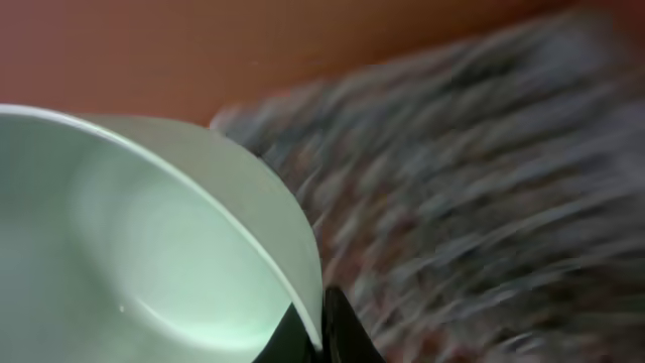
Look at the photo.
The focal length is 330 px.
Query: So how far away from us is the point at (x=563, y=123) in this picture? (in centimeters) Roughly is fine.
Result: About 42 cm.
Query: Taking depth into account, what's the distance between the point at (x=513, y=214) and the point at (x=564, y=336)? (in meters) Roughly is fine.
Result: About 0.14 m.
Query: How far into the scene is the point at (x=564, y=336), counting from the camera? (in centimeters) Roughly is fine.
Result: About 35 cm.
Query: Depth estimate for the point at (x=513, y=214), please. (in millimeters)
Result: About 397 mm.
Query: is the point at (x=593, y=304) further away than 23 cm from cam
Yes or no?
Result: Yes.
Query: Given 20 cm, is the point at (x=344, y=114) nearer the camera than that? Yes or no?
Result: No.
